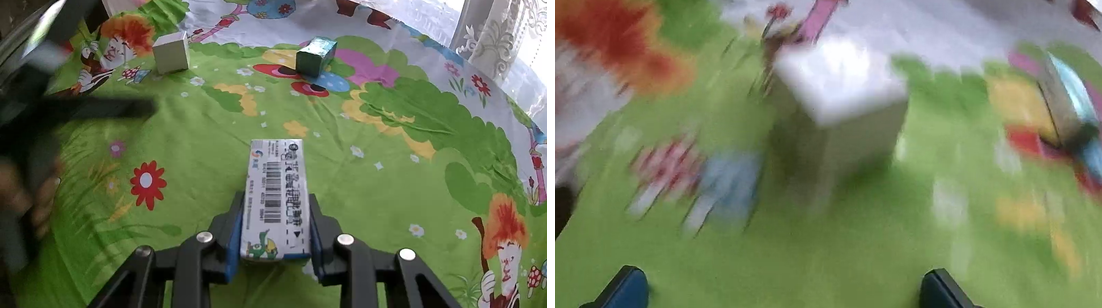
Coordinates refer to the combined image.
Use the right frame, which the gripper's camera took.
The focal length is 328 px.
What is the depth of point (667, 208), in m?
0.13
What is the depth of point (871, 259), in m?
0.12
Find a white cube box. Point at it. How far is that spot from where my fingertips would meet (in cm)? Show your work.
Where the fingertips would meet: pixel (784, 258), depth: about 13.1 cm
White cube box: pixel (843, 110), depth: about 10.7 cm
Forward = object depth - fingertip depth = 10.7 - 13.1 = -2.4 cm
Right of the fingertips: about 2.0 cm
Down from the fingertips: about -5.6 cm
Distance = sqrt(forward^2 + right^2 + down^2) = sqrt((-2.4)^2 + 2.0^2 + (-5.6)^2) = 6.4 cm
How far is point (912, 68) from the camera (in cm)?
18.5
